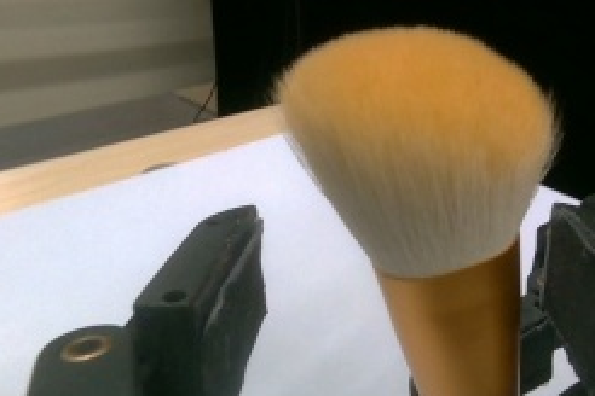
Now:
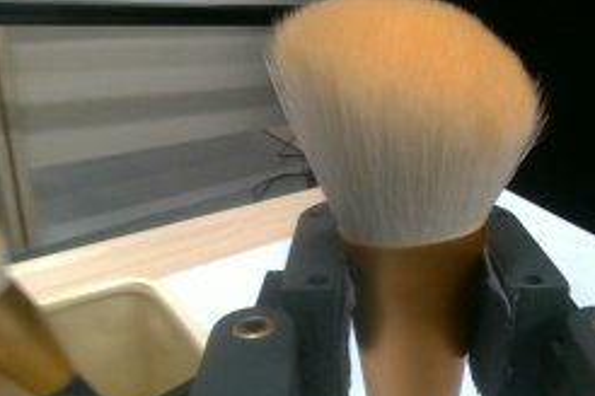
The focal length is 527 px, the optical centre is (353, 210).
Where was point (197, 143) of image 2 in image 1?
[95, 111]
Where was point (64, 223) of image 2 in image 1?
out of view
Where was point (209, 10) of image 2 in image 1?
out of view
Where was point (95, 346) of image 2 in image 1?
out of view
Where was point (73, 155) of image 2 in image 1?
out of view
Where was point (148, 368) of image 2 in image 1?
out of view
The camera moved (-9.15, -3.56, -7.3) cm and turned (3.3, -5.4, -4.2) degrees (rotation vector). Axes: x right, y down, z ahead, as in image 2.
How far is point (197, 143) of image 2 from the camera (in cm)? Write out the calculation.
Same point in image 1: (95, 111)
Lens distortion: small
Without the rotation = (95, 111) rotated by (-3.3, 5.4, 4.2) degrees = (162, 129)
Parallax in x = 162 - 197 = -35 px
Pixels from centre = 162 - 353 = -191 px
Depth = (focal length * move right - pixels from centre * move ahead) / parallax = (527 * (-9.15) - (-191) * (-7.3)) / (-35) = (-4822.05 - 1394.3) / (-35) = -6216.35 / (-35) = 177.6 cm
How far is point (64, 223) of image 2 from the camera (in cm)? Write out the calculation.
Same point in image 1: out of view, so can't triangulate
Depth by eye ~ 153.3 cm
